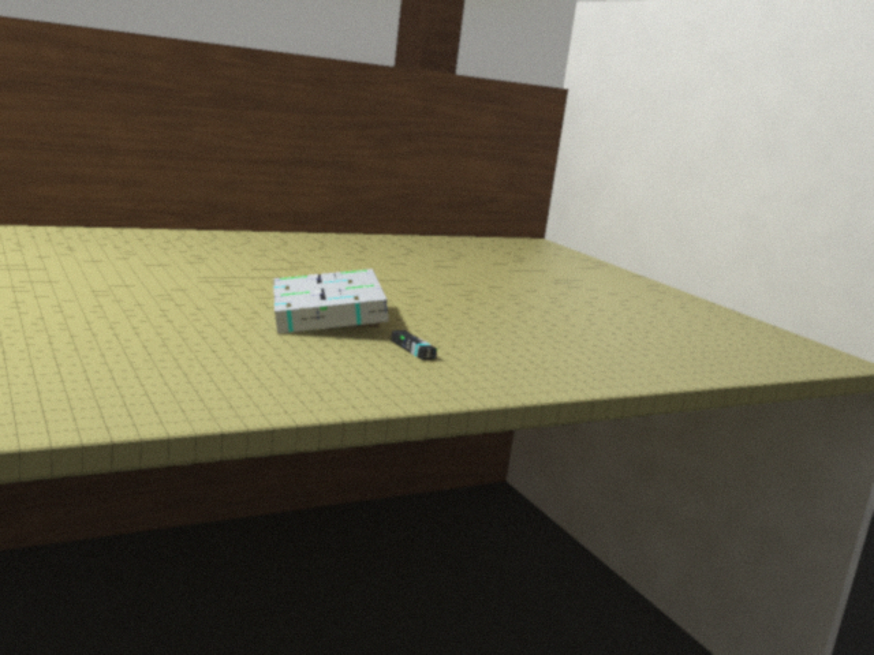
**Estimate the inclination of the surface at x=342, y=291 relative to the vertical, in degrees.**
80°

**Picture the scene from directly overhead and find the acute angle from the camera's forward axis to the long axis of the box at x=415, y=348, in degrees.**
36°

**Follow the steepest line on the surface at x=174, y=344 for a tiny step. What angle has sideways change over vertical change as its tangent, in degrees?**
90°

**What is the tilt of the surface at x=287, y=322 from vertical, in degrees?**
0°

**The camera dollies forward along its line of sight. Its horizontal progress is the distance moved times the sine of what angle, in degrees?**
74°

